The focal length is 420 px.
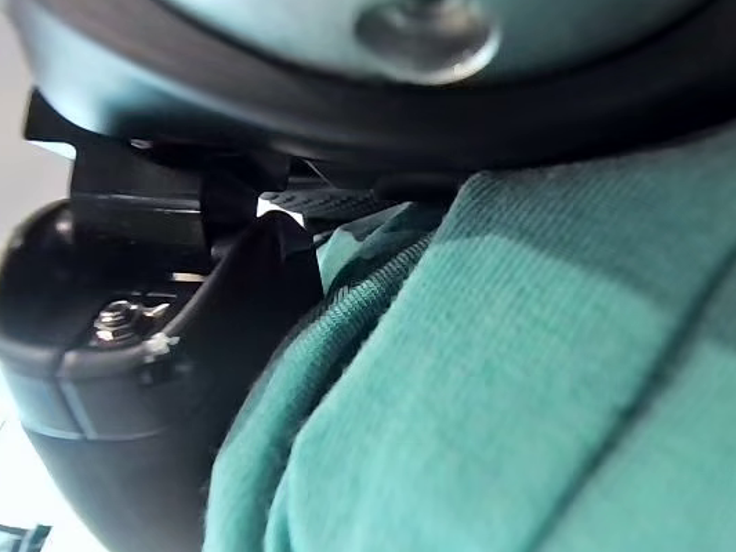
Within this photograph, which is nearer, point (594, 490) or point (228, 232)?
point (594, 490)

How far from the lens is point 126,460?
72 millimetres

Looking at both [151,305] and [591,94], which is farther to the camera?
[151,305]

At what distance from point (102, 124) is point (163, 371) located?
0.04 metres

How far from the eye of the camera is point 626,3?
4.1cm

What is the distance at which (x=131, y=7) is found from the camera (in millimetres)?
47

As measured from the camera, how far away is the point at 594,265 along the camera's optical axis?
0.157ft

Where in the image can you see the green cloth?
[576,403]

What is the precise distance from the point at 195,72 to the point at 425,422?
0.05 metres

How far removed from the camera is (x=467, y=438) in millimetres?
48

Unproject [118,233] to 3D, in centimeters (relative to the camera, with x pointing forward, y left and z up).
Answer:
(7.4, 4.2, 0.7)

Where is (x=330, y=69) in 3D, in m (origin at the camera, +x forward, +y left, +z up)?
(0.051, 0.004, 0.025)

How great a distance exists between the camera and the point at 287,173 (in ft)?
0.24

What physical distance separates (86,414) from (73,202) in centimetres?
3.5

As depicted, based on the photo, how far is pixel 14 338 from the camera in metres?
0.07

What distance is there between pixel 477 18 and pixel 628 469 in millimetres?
51

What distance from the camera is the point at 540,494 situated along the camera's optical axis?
4.4 centimetres

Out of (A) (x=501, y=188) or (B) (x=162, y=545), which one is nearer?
(A) (x=501, y=188)
